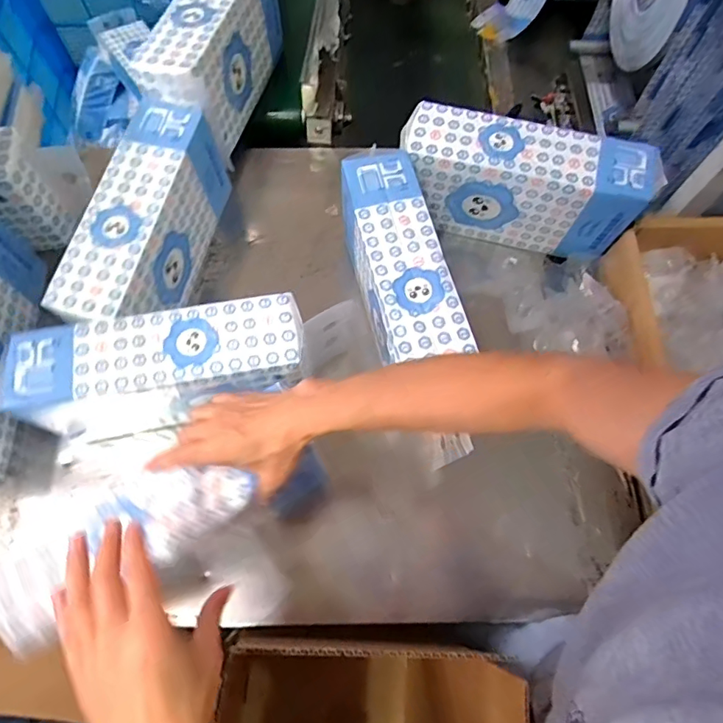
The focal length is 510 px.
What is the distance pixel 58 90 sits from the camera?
2211 mm

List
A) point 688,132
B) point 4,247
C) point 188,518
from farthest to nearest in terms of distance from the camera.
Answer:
1. point 688,132
2. point 4,247
3. point 188,518

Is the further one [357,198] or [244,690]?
[244,690]

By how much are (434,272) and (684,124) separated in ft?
6.088

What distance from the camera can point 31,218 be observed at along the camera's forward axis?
0.743m

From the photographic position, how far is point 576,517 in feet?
2.200

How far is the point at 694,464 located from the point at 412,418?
229 mm

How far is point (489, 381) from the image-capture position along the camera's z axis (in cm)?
39.6

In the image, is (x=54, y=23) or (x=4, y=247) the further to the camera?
(x=54, y=23)

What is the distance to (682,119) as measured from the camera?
1.898 meters

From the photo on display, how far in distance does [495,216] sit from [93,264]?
1.896 feet

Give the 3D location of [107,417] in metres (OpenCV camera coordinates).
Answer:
(-0.353, 0.077, 0.702)

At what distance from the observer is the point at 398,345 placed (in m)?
0.586

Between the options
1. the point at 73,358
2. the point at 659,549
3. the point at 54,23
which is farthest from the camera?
the point at 54,23

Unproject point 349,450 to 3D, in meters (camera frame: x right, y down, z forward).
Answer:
(-0.019, 0.141, 0.806)

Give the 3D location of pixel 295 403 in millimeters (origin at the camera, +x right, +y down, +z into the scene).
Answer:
(-60, 38, 460)

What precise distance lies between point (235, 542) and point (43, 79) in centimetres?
236.9

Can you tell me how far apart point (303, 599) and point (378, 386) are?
0.336 meters

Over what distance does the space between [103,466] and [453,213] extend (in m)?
0.643

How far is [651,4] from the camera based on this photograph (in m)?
2.080

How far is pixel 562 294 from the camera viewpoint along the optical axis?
0.824m

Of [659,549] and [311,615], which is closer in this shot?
[659,549]

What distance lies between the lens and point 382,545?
64.7 cm
